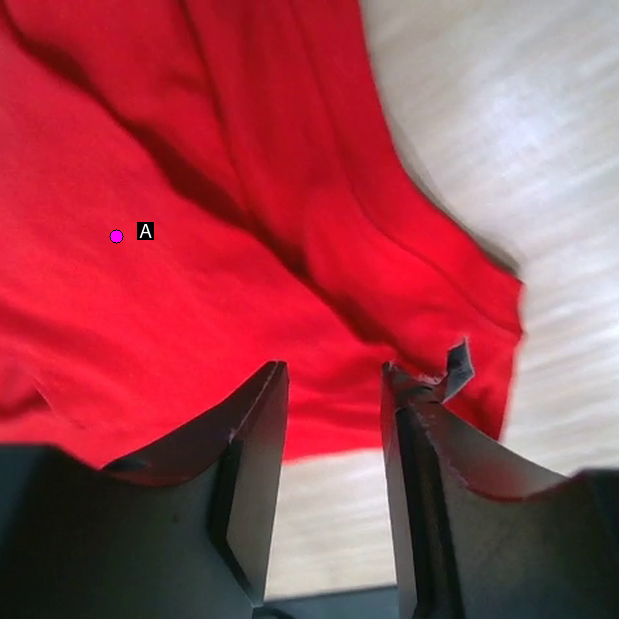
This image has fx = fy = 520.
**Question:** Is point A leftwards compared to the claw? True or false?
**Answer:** True.

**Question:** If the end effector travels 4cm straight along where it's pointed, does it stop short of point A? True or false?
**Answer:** True.

